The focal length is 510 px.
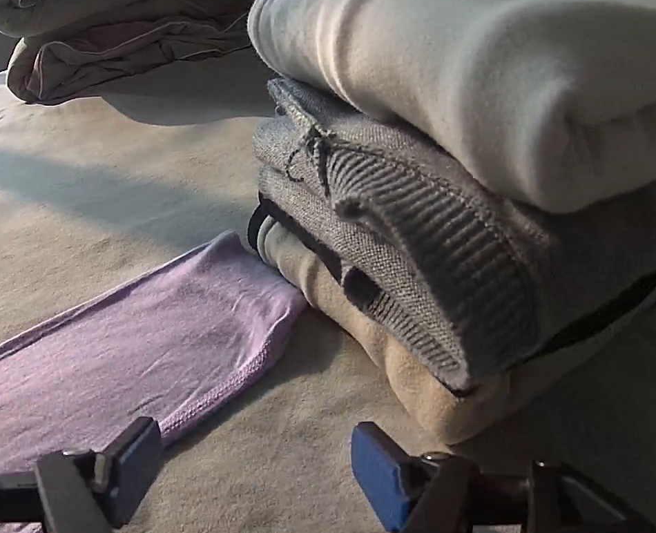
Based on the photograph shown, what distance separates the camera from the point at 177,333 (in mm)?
235

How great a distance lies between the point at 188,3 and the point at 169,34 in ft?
0.207

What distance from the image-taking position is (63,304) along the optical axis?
0.253 meters

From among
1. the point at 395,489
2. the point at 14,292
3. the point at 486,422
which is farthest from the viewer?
the point at 14,292

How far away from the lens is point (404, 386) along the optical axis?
0.178 metres

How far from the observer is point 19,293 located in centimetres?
26.2

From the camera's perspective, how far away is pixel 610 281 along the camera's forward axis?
0.429ft

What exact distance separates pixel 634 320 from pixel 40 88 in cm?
77.1

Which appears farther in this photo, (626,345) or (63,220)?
(63,220)

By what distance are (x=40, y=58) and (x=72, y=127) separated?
24.1cm

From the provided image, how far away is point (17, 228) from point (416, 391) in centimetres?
31.0

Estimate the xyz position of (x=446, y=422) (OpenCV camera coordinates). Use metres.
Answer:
(0.042, 0.053, 0.169)

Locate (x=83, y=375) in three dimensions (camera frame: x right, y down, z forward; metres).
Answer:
(-0.110, 0.049, 0.211)

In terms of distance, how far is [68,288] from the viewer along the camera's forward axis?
26.6cm

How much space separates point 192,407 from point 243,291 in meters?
0.077

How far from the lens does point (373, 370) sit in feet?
0.708

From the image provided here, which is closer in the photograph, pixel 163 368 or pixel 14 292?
pixel 163 368

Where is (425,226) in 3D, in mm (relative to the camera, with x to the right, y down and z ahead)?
(24, -10, 126)

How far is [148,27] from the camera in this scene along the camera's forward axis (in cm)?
69.7

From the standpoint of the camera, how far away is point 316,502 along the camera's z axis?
0.165 meters

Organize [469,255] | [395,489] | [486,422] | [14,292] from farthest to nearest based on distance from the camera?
1. [14,292]
2. [486,422]
3. [469,255]
4. [395,489]

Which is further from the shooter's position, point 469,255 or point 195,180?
point 195,180

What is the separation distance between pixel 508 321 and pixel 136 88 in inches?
24.27
